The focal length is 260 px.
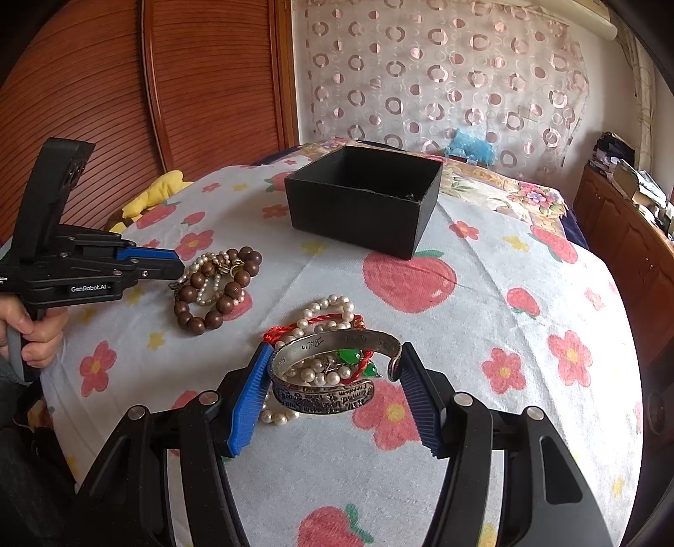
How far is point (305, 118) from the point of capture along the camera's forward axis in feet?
6.535

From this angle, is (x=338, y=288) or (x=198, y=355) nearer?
(x=198, y=355)

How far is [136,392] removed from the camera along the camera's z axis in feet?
0.435

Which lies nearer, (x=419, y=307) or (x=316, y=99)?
(x=419, y=307)

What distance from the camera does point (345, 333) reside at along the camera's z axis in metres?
0.136

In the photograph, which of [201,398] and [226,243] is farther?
[226,243]

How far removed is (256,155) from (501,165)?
5.610 feet

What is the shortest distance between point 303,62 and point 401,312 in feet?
7.897

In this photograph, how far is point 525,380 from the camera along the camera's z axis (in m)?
0.130

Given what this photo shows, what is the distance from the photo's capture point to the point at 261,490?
0.098 meters

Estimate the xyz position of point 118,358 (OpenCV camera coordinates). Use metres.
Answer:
(-0.179, 0.062, 0.151)

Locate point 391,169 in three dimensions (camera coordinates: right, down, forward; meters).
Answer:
(0.066, -0.136, 0.283)

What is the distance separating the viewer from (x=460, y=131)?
1.553 meters

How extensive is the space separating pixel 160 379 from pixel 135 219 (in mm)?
562

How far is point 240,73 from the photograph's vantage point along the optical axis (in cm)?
80.3

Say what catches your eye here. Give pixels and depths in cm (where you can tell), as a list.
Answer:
- blue bag (468, 147): 155.1 cm
- engraved silver cuff bangle (337, 379)

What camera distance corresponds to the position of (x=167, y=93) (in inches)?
22.52

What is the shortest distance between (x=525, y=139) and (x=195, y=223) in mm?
2095
